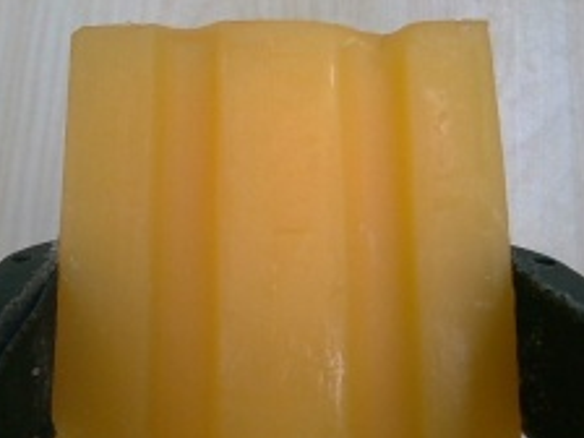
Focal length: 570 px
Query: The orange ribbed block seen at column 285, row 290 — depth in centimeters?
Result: 7.9
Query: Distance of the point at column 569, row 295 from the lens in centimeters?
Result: 8.0
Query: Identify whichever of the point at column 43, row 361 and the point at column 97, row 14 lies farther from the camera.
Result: point at column 97, row 14
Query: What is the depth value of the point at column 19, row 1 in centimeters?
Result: 22.2
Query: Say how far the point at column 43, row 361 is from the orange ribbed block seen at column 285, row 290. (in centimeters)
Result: 3.5
